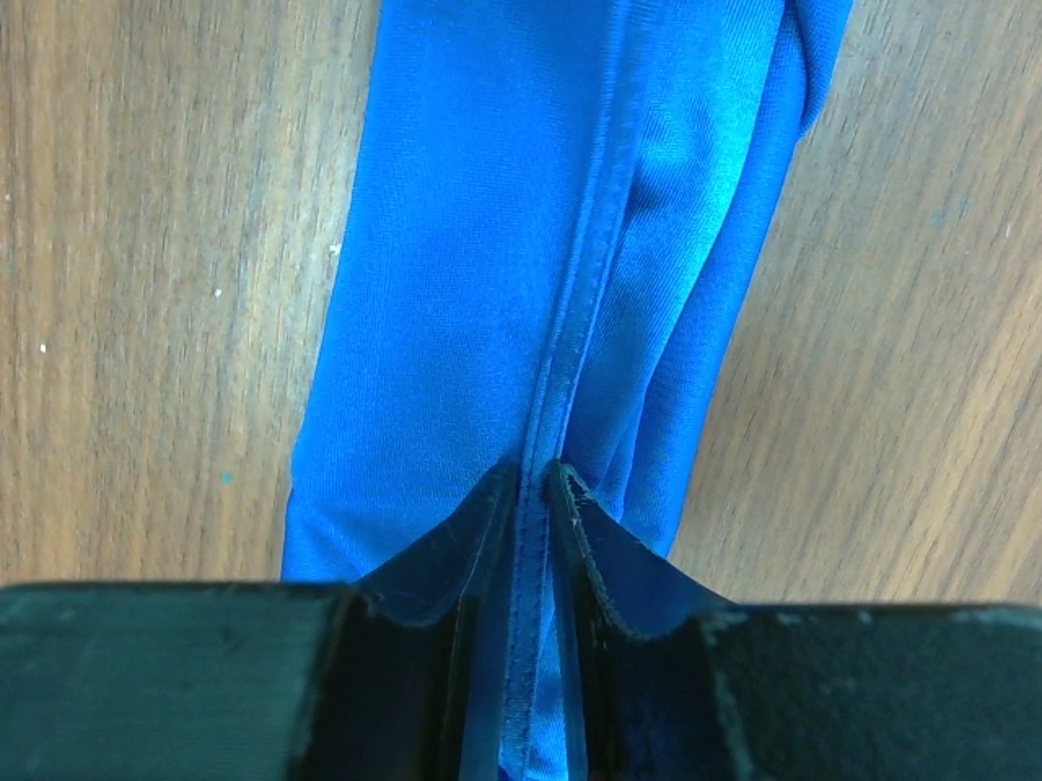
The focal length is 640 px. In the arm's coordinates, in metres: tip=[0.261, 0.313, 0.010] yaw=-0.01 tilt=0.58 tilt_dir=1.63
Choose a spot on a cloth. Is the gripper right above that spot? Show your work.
Cloth: pixel (573, 163)
Going straight down, the gripper lands at: (528, 477)
Offset right in the image ~ 0.009 m
Offset up in the image ~ 0.069 m
Image right, in the arm's axes = (cos(yaw), sin(yaw)) = (cos(-0.01), sin(-0.01)) = (1.000, -0.010)
Image up, in the arm's axes = (-sin(yaw), cos(yaw)) = (0.010, 1.000)
Move = offset right * image right + offset up * image up = 0.009 * (1.000, -0.010) + 0.069 * (0.010, 1.000) = (0.010, 0.069) m
Target = tip + move = (0.261, 0.313) + (0.010, 0.069) = (0.271, 0.382) m
Distance to move = sqrt(0.010**2 + 0.069**2) = 0.070 m
Lined up (within 0.02 m)? 0.070 >= 0.02, so no
